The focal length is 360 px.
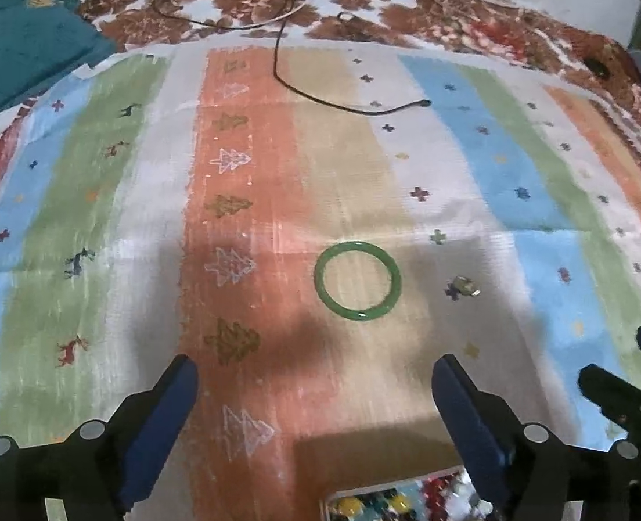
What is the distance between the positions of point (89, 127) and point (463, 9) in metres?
0.84

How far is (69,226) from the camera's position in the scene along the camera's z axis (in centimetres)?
28.9

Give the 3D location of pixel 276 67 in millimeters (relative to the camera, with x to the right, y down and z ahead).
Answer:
(-63, -282, 464)

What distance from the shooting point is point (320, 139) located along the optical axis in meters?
0.39

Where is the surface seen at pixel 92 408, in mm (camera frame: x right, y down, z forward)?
(-168, 108, 207)

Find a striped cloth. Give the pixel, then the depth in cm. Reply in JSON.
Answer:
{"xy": [248, 233], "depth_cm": 30.7}

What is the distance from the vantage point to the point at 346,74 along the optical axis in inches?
18.61

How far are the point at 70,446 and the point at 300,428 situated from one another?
183 millimetres

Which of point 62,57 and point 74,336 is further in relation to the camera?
point 62,57

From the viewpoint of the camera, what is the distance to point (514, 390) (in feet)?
0.82

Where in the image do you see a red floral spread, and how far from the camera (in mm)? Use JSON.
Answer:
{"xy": [425, 18], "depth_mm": 636}

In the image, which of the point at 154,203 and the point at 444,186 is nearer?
the point at 154,203

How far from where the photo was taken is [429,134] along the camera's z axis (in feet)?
1.36

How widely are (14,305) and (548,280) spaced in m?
0.52

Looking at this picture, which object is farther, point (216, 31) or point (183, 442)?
point (216, 31)

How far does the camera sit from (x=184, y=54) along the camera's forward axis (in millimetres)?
477

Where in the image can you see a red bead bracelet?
[455, 517]

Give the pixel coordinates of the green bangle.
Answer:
[358, 282]

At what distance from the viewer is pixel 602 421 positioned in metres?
0.23

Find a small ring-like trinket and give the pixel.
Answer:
(463, 286)

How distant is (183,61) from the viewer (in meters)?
0.46

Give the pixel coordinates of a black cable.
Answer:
(302, 93)

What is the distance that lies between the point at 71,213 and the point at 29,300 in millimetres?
100
